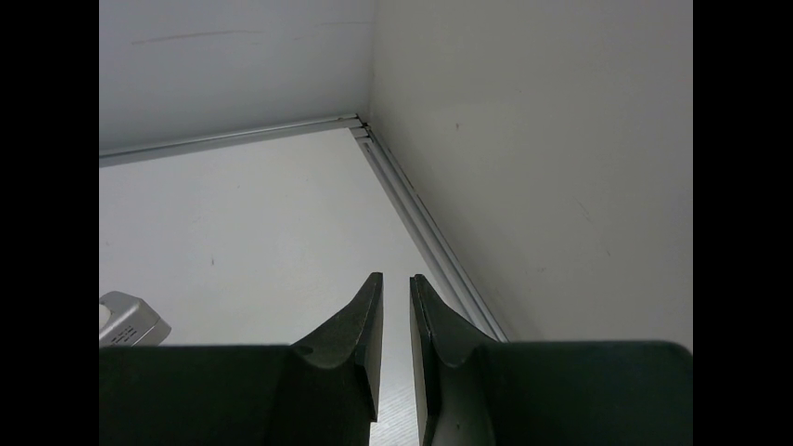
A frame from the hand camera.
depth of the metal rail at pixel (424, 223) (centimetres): 61
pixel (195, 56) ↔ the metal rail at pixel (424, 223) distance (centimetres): 43
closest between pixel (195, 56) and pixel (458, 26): pixel (458, 26)
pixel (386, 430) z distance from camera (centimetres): 39
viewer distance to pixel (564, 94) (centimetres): 35
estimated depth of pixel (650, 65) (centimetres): 27
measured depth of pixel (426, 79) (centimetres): 54
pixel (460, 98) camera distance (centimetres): 48
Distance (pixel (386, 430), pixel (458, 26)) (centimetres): 48
